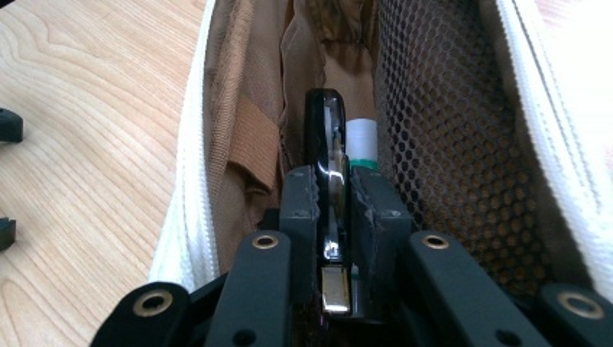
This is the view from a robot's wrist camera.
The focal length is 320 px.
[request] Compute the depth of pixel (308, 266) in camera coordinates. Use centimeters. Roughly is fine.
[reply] It's 8 centimeters away.
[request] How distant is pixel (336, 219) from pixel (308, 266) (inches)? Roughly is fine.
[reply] About 1 inch apart.
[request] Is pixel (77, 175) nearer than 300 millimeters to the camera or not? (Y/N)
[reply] Y
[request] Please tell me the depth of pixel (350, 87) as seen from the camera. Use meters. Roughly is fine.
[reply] Maybe 0.21 meters.
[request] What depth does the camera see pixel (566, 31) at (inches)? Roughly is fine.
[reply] 8 inches from the camera.
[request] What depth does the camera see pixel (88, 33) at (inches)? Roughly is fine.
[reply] 10 inches or so.
